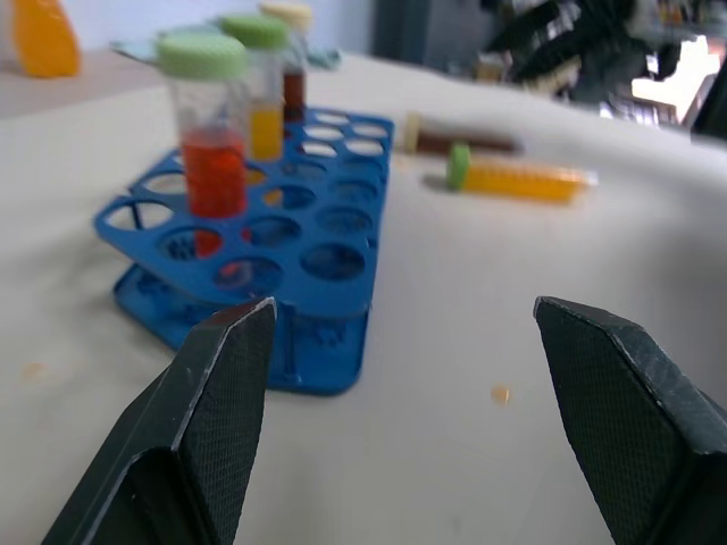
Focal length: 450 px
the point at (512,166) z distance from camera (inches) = 14.5
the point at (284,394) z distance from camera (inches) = 7.5
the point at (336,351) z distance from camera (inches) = 8.1
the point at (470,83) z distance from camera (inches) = 27.0
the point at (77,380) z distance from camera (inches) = 7.4
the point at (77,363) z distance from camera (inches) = 7.7
